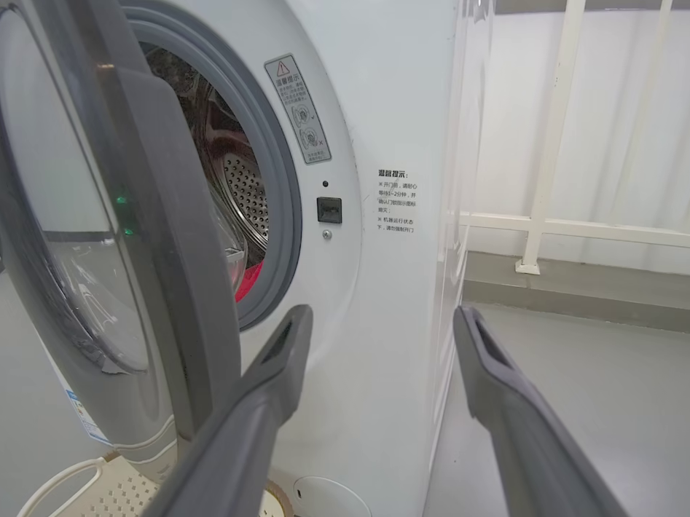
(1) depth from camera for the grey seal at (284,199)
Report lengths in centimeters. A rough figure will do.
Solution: 32 cm or so.
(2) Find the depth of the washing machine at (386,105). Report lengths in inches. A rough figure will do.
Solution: I'd say 9 in.
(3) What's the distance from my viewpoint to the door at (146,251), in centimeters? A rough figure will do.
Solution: Roughly 15 cm from the viewpoint.
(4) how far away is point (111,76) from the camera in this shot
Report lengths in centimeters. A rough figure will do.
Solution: Around 13 cm.
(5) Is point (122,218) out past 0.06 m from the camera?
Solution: Yes.
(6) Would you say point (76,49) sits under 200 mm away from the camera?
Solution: Yes.
